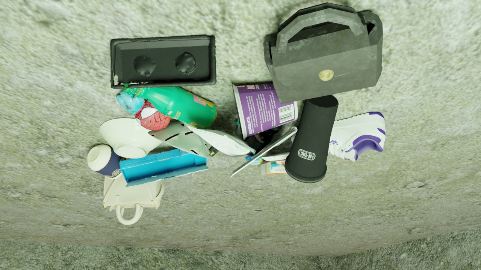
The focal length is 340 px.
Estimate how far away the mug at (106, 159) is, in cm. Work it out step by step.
Edges: (87, 157), (120, 171)
Physical size ~ 10.7 cm
Apparent size = sqrt((120 - 87)**2 + (171 - 157)**2) = 36 px
Distance = focal length * physical size / apparent size = 340 * 10.7 / 36 = 101.1 cm
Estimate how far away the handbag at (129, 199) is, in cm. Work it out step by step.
Edges: (103, 191), (164, 191)
Physical size ~ 19.4 cm
Apparent size = 164 - 103 = 61 px
Distance = focal length * physical size / apparent size = 340 * 19.4 / 61 = 108.1 cm
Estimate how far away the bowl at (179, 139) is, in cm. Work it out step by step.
Edges: (150, 131), (210, 157)
Physical size ~ 16.5 cm
Apparent size = sqrt((210 - 150)**2 + (157 - 131)**2) = 65 px
Distance = focal length * physical size / apparent size = 340 * 16.5 / 65 = 86.3 cm
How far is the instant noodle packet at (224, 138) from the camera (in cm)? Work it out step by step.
Edges: (184, 123), (246, 154)
Physical size ~ 16.0 cm
Apparent size = sqrt((246 - 184)**2 + (154 - 123)**2) = 69 px
Distance = focal length * physical size / apparent size = 340 * 16.0 / 69 = 78.8 cm
